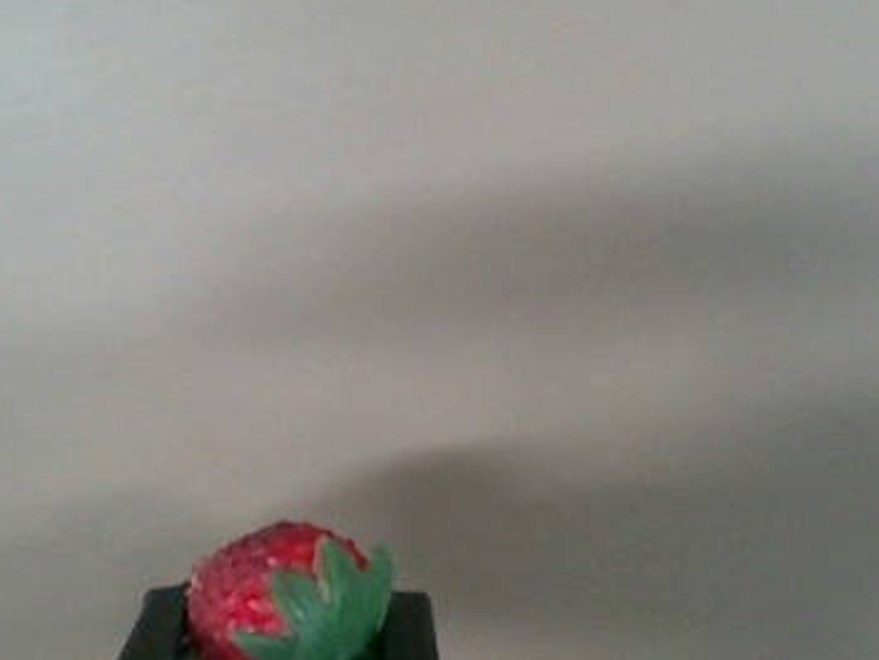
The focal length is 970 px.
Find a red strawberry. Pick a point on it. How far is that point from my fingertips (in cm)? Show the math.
Where the fingertips would meet: pixel (294, 648), depth ≈ 16.4 cm
Red strawberry: pixel (287, 603), depth ≈ 14.1 cm
Ahead = object depth - fingertip depth = 14.1 - 16.4 = -2.3 cm
Right of the fingertips ≈ 0.1 cm
Down from the fingertips ≈ -1.5 cm
Distance = √(ahead² + right² + down²) = √((-2.3)² + 0.1² + (-1.5)²) = 2.7 cm
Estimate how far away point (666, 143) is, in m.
0.204
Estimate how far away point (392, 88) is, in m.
0.207
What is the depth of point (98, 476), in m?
0.225
